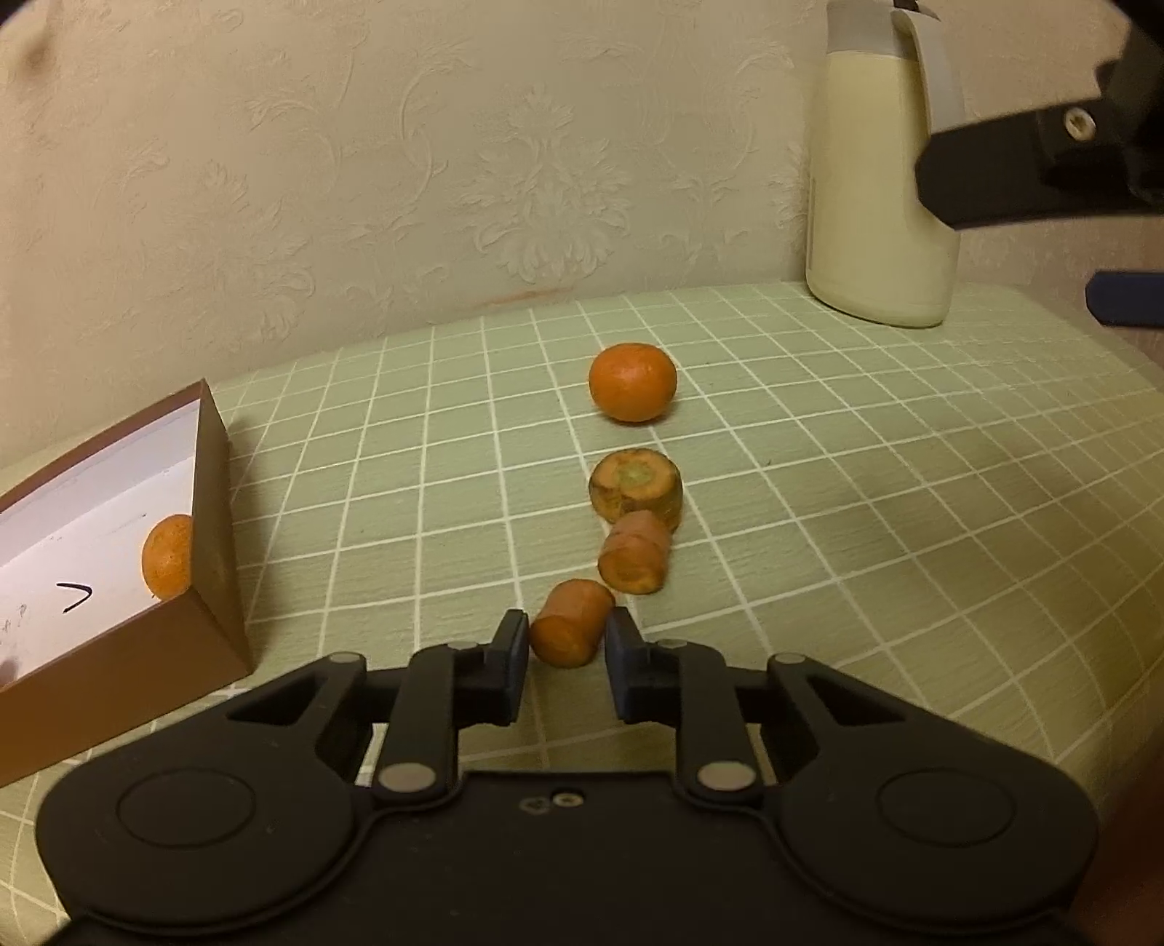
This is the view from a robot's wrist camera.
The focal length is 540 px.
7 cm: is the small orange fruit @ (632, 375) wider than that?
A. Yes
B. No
B.
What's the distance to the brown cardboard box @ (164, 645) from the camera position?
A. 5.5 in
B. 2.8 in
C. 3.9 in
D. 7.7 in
A.
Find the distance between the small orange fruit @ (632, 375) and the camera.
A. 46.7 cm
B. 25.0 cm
B.
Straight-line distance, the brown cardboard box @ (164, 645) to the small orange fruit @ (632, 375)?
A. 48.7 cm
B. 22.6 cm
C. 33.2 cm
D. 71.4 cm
B.
